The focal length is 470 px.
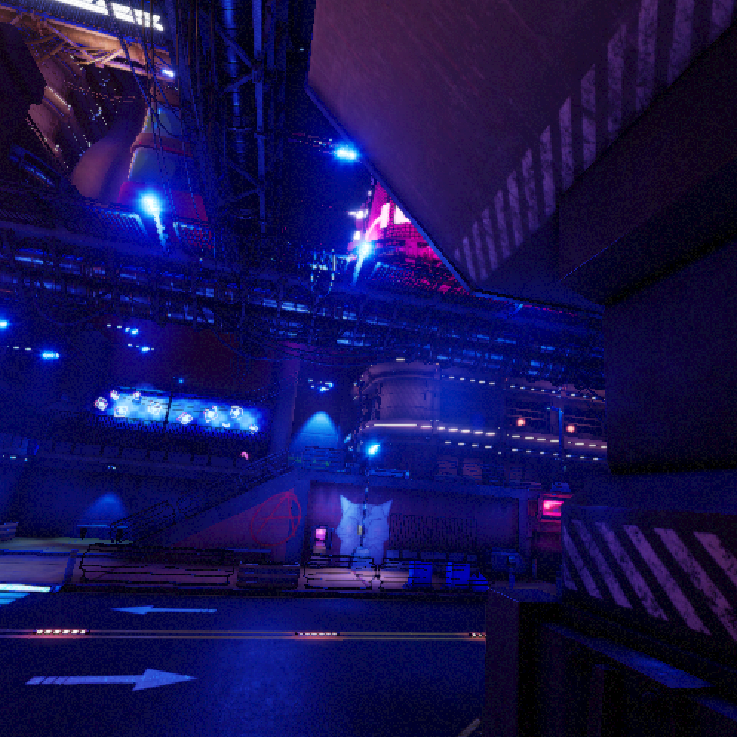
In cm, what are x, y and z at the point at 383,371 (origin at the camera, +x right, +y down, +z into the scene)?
(124, 23, 3498)

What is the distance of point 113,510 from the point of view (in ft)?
94.3

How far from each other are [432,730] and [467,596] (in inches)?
459

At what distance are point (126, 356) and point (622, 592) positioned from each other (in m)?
39.7

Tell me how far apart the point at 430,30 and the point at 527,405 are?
3238 cm

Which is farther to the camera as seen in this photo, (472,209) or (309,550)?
(309,550)

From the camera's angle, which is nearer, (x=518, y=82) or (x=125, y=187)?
(x=518, y=82)

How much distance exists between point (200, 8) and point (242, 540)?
68.6 feet

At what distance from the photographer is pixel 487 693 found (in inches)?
192

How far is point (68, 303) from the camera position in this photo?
68.4 feet

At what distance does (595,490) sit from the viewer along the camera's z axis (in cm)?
467

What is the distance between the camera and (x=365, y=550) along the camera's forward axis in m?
23.9

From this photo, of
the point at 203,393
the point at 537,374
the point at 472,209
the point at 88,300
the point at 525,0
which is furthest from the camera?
the point at 203,393

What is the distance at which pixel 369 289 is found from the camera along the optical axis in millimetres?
20798

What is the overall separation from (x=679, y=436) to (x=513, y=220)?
13.0 ft

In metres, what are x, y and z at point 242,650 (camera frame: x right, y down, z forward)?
(-2.97, 6.76, 11.58)

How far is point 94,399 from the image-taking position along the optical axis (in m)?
35.9

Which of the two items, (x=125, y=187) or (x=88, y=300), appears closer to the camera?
(x=88, y=300)

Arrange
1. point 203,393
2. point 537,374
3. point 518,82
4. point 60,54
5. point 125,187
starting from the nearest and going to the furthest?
point 518,82, point 537,374, point 203,393, point 125,187, point 60,54

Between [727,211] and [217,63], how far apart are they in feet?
41.9

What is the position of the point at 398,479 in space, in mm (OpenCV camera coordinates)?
(1721, 6070, 25754)

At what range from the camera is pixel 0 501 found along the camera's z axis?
2638cm

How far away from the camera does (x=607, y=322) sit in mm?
5220
